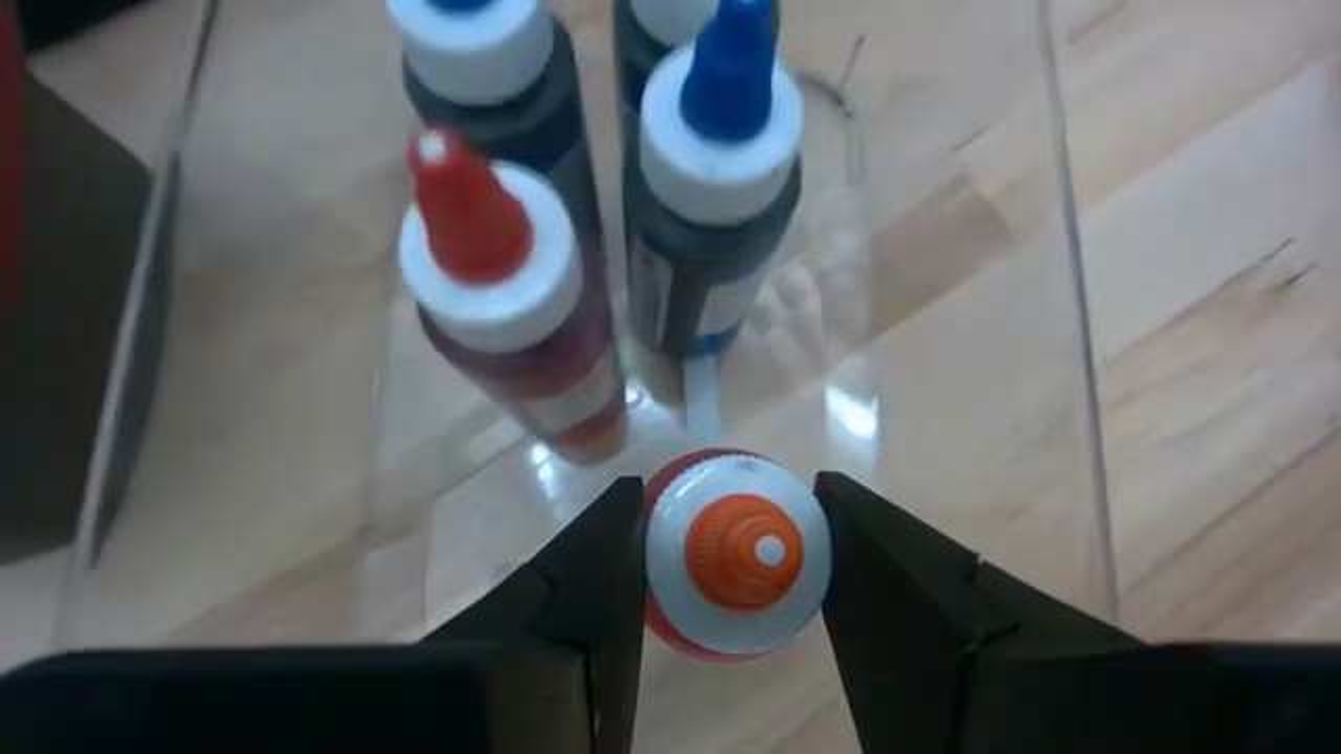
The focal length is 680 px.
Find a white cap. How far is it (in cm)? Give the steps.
Location: (476, 51)
Opposite edges: (405, 52), (550, 52)
Span in pixels = 550 - 405 = 145 px
Physical span ≈ 2.5 cm
Distance from the camera = focal length · physical span / span in pixels = 680 · 2.5 / 145 = 11.7 cm
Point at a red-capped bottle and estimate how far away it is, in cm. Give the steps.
Location: (514, 311)
Opposite edges: (424, 329), (578, 250)
Span in pixels = √((578 - 424)² + (329 - 250)²) = 173 px
Physical span ≈ 2.8 cm
Distance from the camera = focal length · physical span / span in pixels = 680 · 2.8 / 173 = 11.0 cm
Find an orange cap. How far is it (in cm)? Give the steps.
Location: (476, 220)
Opposite edges: (426, 223), (501, 186)
Span in pixels = √((501 - 426)² + (223 - 186)²) = 84 px
Physical span ≈ 1.1 cm
Distance from the camera = focal length · physical span / span in pixels = 680 · 1.1 / 84 = 8.9 cm
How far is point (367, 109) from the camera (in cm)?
22.3
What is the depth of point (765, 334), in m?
0.209
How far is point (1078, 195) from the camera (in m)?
0.223
